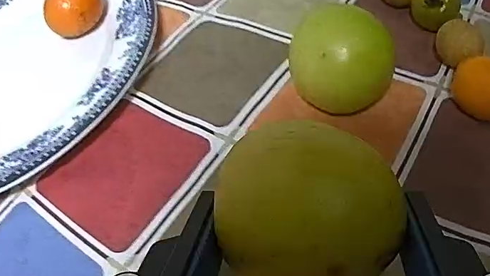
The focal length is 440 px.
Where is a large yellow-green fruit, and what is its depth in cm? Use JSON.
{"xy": [309, 211], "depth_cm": 9.1}
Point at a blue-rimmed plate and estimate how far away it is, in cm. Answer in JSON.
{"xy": [24, 95], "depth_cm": 22.0}
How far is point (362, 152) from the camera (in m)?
0.104
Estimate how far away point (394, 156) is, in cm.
19.0
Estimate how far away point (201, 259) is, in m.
0.090
